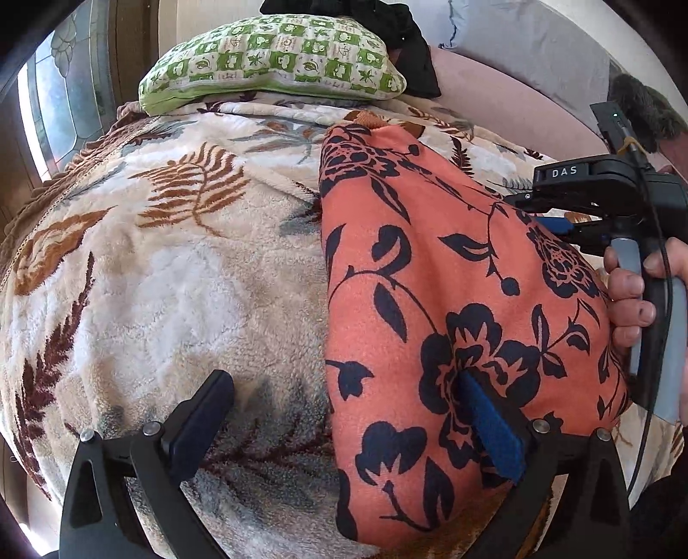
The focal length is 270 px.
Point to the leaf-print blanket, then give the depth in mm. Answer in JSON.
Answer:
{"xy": [171, 280], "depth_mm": 132}

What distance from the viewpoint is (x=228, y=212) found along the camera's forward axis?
0.18 meters

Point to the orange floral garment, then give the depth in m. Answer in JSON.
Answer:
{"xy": [430, 280], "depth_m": 0.096}

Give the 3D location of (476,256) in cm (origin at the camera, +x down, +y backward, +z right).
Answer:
(-1.9, -11.7, 6.5)

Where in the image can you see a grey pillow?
(529, 56)

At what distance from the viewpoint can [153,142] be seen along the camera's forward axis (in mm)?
268

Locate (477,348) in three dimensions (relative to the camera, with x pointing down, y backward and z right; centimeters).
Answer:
(2.2, -9.9, 5.6)

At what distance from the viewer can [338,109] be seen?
0.34 metres

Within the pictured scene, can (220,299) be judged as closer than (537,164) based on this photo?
Yes

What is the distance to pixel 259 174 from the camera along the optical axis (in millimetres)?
205

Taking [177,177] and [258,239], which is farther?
[177,177]

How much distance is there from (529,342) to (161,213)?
258 millimetres

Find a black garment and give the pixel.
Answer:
(399, 38)

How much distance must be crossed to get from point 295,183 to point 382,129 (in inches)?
3.45

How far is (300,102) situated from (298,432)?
0.46 meters

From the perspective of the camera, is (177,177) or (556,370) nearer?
(556,370)

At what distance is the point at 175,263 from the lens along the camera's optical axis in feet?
0.46

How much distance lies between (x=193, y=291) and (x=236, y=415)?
0.238 feet

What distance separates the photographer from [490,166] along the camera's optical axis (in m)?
0.34

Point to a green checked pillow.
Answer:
(275, 59)

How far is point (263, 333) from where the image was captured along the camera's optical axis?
125 mm

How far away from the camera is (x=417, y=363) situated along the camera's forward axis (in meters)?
0.07
